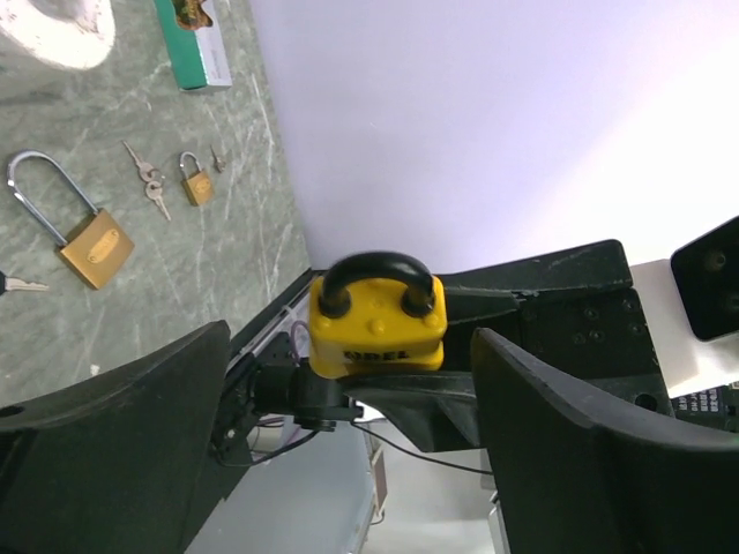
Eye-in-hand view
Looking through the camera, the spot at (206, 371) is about 12.5 centimeters away.
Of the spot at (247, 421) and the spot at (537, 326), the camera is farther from the spot at (247, 421).
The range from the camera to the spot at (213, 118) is 55.0 centimeters.
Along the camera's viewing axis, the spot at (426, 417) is 18.9 centimeters out.
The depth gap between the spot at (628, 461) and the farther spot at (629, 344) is 12.7 centimeters.
